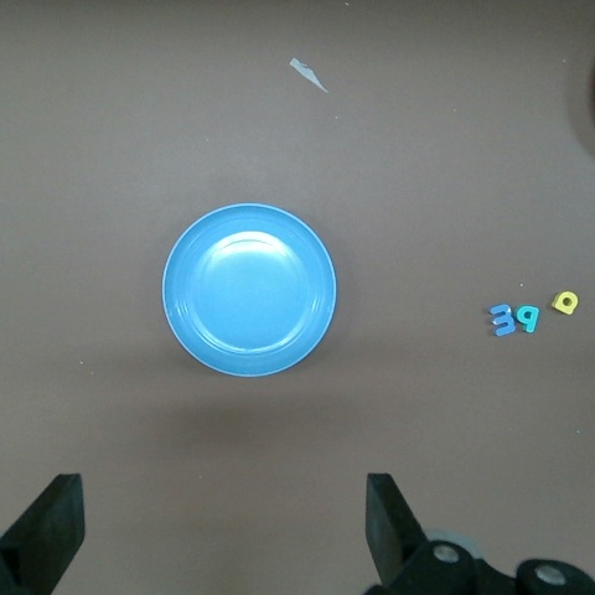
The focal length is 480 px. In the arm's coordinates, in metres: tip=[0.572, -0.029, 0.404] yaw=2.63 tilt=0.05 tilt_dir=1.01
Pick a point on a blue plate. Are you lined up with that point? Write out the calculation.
Blue plate: at (247, 290)
Spot straight below the gripper: (249, 309)
Offset right in the picture ≈ -0.001 m
Offset up in the picture ≈ 0.022 m
Picture right, in the arm's axes = (cos(yaw), sin(yaw)) = (cos(2.63), sin(2.63)) = (-0.872, 0.490)
Picture up, in the arm's axes = (-sin(yaw), cos(yaw)) = (-0.490, -0.872)
Move = offset right × picture right + offset up × picture up = -0.001 × (-0.872, 0.490) + 0.022 × (-0.490, -0.872) = (-0.010, -0.020) m
Target = tip + move = (0.572, -0.029) + (-0.010, -0.020) = (0.562, -0.049) m
Length of the move = √((-0.010)² + (-0.020)²) = 0.022 m
Lined up (within 0.02 m)? 0.022 ≥ 0.02, so no
